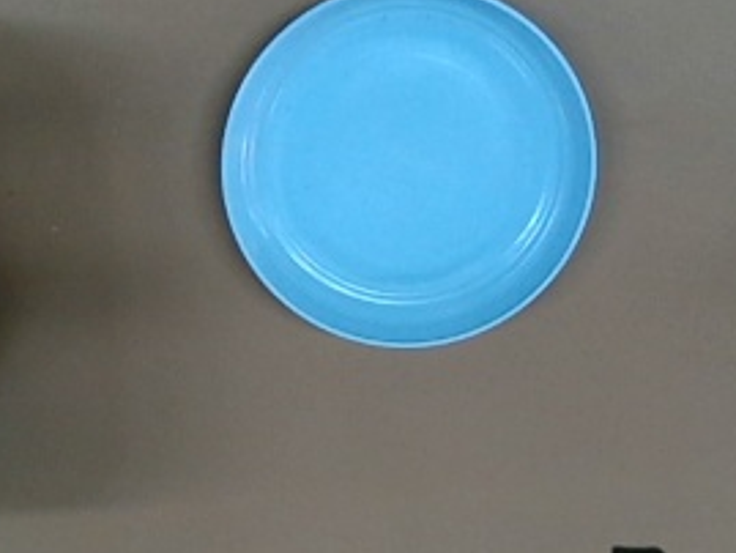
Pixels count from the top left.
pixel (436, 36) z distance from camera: 0.55 m
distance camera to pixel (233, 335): 0.60 m
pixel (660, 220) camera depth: 0.60 m
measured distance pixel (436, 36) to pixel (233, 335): 0.20 m
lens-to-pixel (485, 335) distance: 0.61 m
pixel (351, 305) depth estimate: 0.59 m
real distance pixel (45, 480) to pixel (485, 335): 0.27 m
